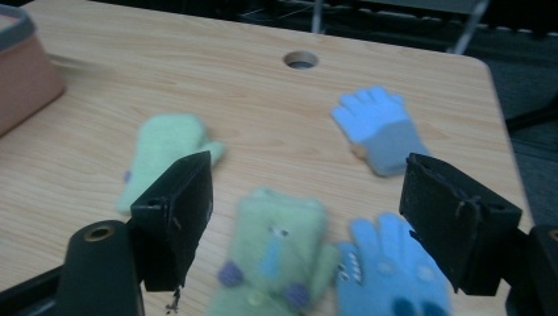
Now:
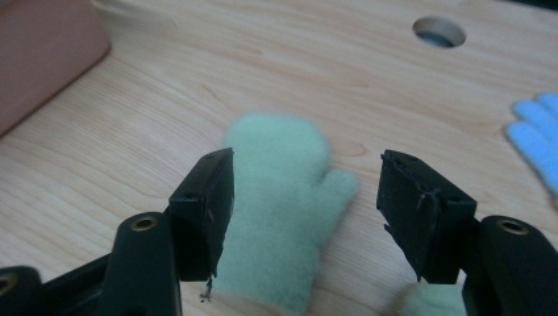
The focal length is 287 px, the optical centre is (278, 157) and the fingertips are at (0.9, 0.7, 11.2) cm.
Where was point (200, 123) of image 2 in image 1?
[128, 129]
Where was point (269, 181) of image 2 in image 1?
[165, 151]
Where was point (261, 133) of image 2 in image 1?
[162, 125]
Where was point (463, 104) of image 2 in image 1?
[308, 101]
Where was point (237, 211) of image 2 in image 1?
[143, 170]
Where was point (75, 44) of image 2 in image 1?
[38, 86]
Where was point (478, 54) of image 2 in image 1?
[324, 71]
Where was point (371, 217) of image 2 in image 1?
[235, 169]
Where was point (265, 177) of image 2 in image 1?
[162, 149]
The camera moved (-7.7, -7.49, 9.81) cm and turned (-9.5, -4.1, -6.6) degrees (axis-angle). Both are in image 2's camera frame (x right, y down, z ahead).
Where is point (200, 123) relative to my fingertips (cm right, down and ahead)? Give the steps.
Same point in image 1: (128, 129)
Lens distortion: small
Corrected for the turn = (128, 129) rotated by (9.5, 4.1, 6.6) degrees = (155, 65)
Disparity in y = 65 − 123 = -58 px
Pixels from centre = 65 − 157 = -92 px
Depth = (focal length × move down − pixels from centre × move ahead) ÷ disparity = (287 × (-7.49) − (-92) × 9.81) ÷ (-58) = (-2149.63 − (-902.52)) ÷ (-58) = -1247.11 ÷ (-58) = 21.5 cm
Right of the camera = (x − centre x) × depth ÷ focal length = (200 − 278) × 21.5 ÷ 287 = -5.8 cm
Down from the camera = (y − centre y) × depth ÷ focal length = (123 − 157) × 21.5 ÷ 287 = -2.5 cm
From the fingertips = (right, down, depth) − fingertips = (-5.8, -2.5, 21.5) − (0.9, 0.7, 11.2) = (-6.7, -3.2, 10.3) cm
Would closing now pinch that exact spot? no
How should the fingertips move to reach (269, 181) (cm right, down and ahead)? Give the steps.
Same point in image 1: (165, 151)
Lens distortion: small
Corrected for the turn = (165, 151) rotated by (9.5, 4.1, 6.6) degrees = (190, 92)
Disparity in y = 92 − 181 = -89 px
Pixels from centre = 92 − 157 = -65 px
Depth = (focal length × move down − pixels from centre × move ahead) ÷ disparity = (287 × (-7.49) − (-65) × 9.81) ÷ (-89) = (-2149.63 − (-637.65)) ÷ (-89) = -1511.98 ÷ (-89) = 17.0 cm
Right of the camera = (x − centre x) × depth ÷ focal length = (269 − 278) × 17.0 ÷ 287 = -0.5 cm
Down from the camera = (y − centre y) × depth ÷ focal length = (181 − 157) × 17.0 ÷ 287 = 1.4 cm
From the fingertips = (right, down, depth) − fingertips = (-0.5, 1.4, 17.0) − (0.9, 0.7, 11.2) = (-1.4, 0.7, 5.8) cm
Would closing now pinch that exact spot? no
